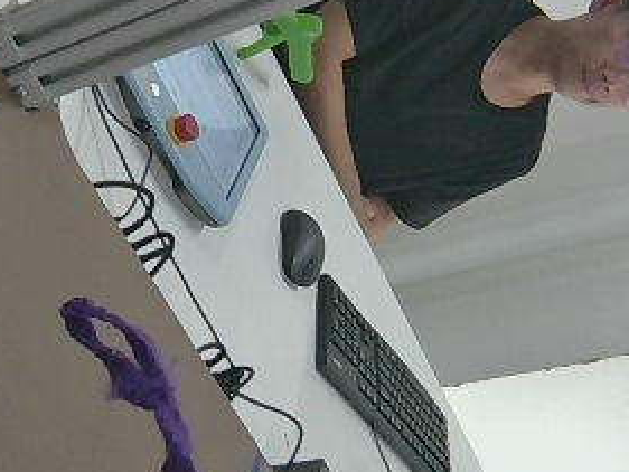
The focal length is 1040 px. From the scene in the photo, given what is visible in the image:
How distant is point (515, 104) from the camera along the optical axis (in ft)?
5.827

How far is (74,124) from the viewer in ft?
3.105

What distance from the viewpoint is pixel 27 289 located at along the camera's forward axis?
665 millimetres

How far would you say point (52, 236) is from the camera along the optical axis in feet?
2.309

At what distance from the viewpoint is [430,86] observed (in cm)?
176.0

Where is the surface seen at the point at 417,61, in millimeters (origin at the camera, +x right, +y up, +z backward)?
(169, 289, -1734)

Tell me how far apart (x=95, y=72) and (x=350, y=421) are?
81.1 centimetres

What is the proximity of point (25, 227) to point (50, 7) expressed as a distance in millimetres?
145

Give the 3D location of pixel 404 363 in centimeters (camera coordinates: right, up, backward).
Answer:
(13.7, -19.7, -163.9)

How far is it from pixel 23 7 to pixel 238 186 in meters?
0.532

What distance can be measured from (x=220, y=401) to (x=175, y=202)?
0.936 ft

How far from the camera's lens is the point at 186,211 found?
1101 mm

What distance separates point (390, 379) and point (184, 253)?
21.87 inches

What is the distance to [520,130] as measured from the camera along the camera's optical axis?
1819mm

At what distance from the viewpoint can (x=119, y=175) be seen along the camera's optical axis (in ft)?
3.257

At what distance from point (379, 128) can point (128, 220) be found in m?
0.907

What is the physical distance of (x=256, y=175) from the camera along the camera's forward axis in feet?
4.254

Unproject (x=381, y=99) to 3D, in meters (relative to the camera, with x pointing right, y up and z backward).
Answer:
(0.112, 0.230, -1.767)
